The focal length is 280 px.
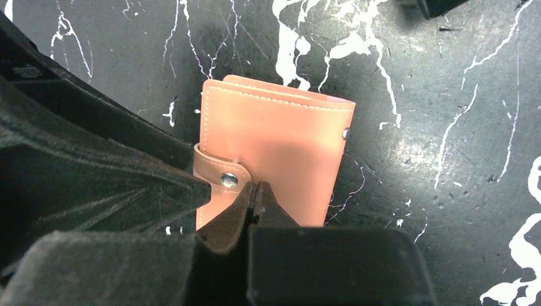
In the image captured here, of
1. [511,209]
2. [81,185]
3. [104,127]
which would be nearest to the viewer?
[81,185]

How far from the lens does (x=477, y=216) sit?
0.145 meters

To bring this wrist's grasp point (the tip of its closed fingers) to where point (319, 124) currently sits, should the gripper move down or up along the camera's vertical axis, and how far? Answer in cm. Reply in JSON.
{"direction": "up", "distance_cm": 3.3}

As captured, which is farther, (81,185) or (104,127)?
(104,127)

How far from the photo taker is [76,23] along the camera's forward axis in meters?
0.174

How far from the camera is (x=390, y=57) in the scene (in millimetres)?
133

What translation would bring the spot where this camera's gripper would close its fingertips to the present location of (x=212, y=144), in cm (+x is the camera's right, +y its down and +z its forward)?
(-2.4, -2.4, 0.4)

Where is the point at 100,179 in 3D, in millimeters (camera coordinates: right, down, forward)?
(-60, 8, 97)

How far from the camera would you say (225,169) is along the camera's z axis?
149mm

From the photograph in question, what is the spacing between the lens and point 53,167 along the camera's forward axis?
0.085 meters

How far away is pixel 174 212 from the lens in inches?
5.02

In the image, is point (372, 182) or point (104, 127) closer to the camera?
point (104, 127)

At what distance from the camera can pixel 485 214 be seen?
0.144 m

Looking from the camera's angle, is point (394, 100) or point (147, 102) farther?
point (147, 102)

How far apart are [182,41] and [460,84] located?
0.483 ft

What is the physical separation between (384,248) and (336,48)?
0.126 meters

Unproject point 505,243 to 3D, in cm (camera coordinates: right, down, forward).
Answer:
(12.5, 4.7, 14.6)

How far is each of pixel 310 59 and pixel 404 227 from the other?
0.108m

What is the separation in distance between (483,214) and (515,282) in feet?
0.148

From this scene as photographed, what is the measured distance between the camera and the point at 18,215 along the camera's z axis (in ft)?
0.281

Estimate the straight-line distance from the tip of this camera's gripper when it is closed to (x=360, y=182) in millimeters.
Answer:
59

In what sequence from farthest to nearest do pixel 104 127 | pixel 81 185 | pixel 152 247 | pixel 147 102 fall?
pixel 147 102 > pixel 104 127 > pixel 81 185 > pixel 152 247

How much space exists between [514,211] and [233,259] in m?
0.161

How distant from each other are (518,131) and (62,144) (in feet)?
0.598

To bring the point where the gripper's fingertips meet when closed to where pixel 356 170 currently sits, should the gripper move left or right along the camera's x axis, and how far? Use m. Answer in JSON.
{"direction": "right", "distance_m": 0.056}

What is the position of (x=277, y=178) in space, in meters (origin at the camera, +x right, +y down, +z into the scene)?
(0.004, 0.012, 0.149)

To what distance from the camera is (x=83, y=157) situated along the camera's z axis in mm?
86
